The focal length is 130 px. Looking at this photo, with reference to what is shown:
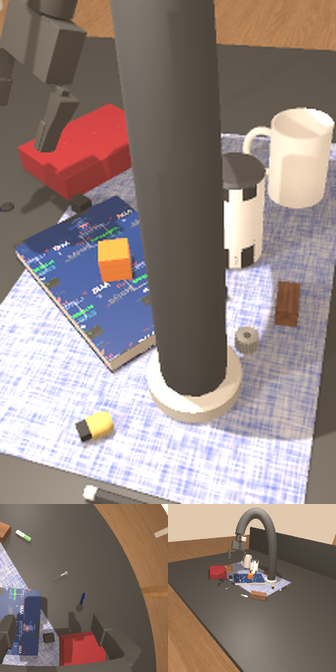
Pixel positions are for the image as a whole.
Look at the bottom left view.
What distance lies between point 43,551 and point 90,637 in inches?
9.55

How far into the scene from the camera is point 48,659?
0.919ft

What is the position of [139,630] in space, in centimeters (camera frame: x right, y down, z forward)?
(22.6, 15.2, 45.7)

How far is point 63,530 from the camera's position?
34.0cm

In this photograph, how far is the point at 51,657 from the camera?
0.284m

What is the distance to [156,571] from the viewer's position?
6.190 feet

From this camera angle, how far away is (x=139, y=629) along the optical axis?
18.00 inches

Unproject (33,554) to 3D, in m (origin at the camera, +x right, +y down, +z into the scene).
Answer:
(-0.121, -0.086, 0.291)

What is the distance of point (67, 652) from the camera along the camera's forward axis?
0.267m

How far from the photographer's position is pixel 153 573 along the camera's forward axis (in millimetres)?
1825

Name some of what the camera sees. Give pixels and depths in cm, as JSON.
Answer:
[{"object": "block", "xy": [49, 637], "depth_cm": 26.7}, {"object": "bolt", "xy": [61, 575], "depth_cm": 31.3}, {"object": "battery", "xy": [23, 536], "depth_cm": 27.5}, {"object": "box", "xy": [80, 649], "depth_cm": 28.3}, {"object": "key", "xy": [80, 604], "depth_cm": 33.5}]

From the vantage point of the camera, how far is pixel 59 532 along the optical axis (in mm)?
334
